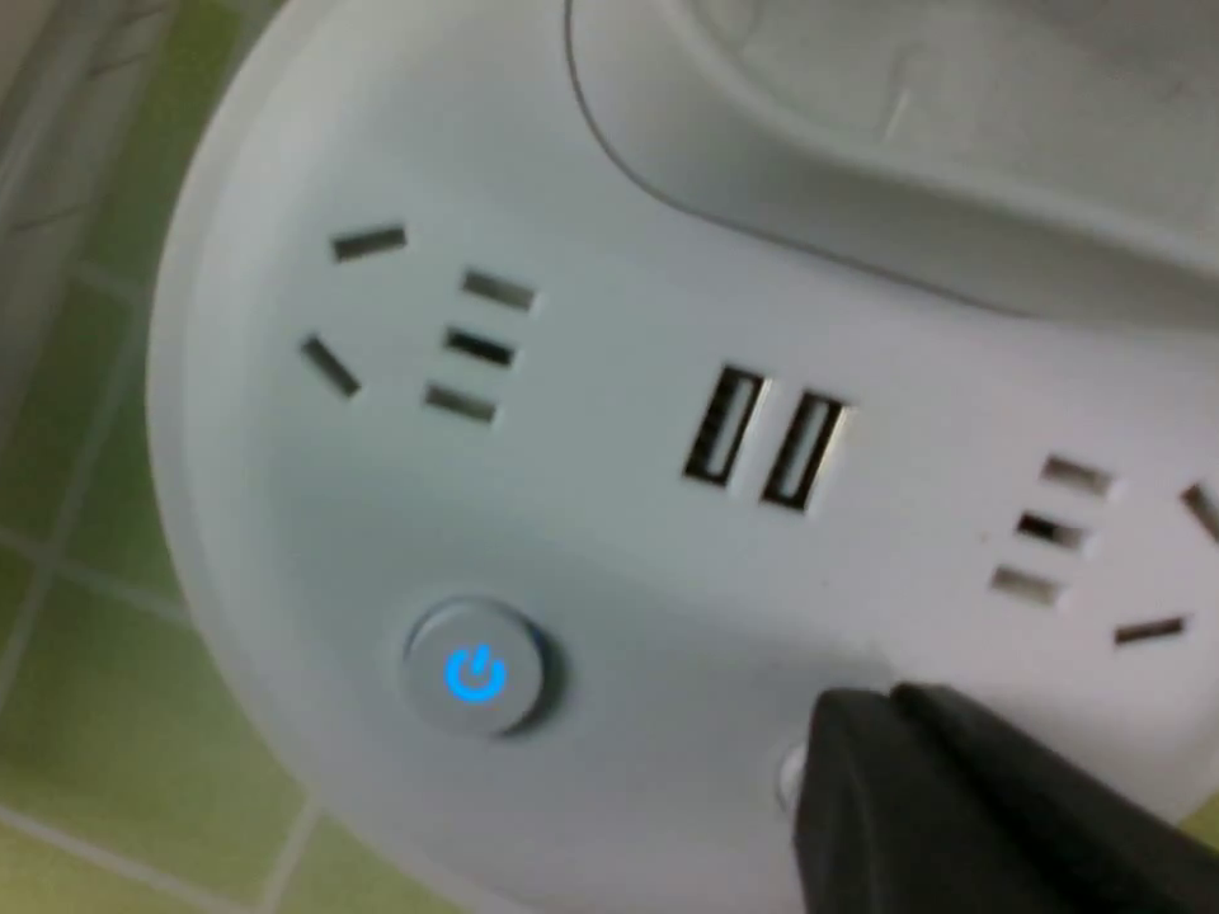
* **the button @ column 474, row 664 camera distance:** 0.12 m
